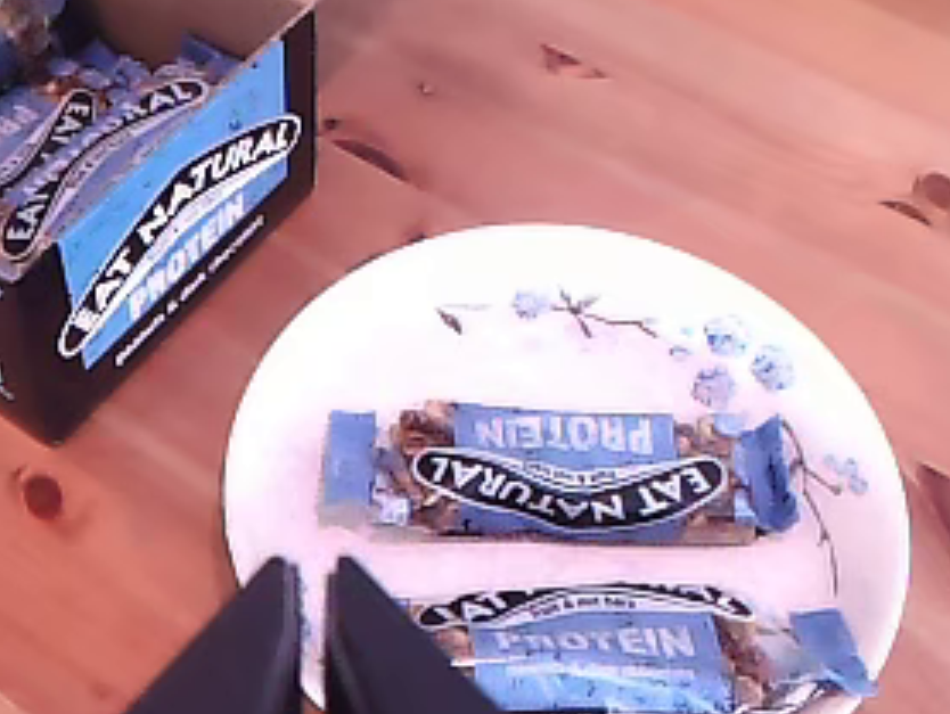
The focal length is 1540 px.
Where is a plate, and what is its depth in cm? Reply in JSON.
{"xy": [493, 316], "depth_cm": 51.1}
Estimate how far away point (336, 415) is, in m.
0.479
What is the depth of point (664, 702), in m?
0.406
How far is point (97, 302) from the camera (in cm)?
47.4
